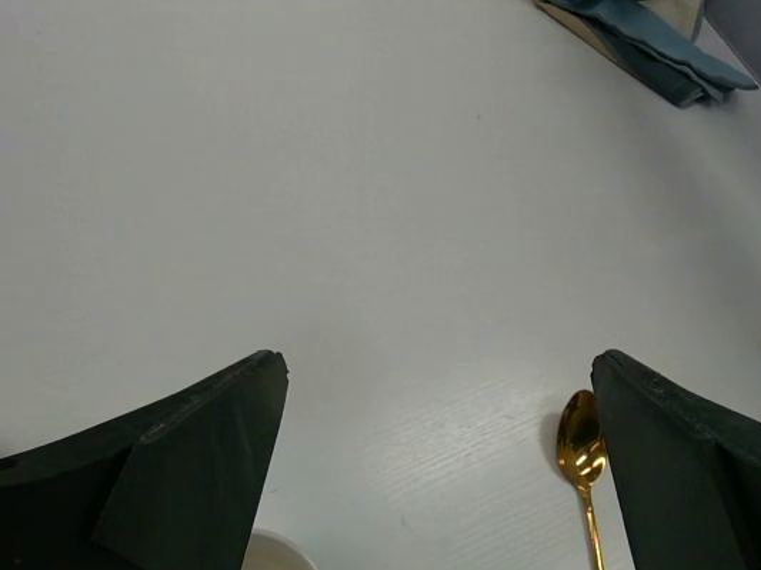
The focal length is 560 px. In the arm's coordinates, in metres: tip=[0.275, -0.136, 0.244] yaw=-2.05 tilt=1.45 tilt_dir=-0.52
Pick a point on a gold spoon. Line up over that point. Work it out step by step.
Gold spoon: at (581, 446)
Where the gripper would land: (343, 516)
Error right in the picture ≈ 0.161 m
Error up in the picture ≈ 0.051 m
Picture right, in the arm's axes = (cos(yaw), sin(yaw)) = (cos(-2.05), sin(-2.05)) = (-0.461, -0.887)
Picture up, in the arm's axes = (-sin(yaw), cos(yaw)) = (0.887, -0.461)
Move = error right × picture right + error up × picture up = 0.161 × (-0.461, -0.887) + 0.051 × (0.887, -0.461) = (-0.029, -0.166) m
New position = tip + move = (0.275, -0.136) + (-0.029, -0.166) = (0.246, -0.302) m
Length of the move = √((-0.029)² + (-0.166)²) = 0.169 m
Lined up before moving (within 0.02 m)? 0.169 ≥ 0.02, so no
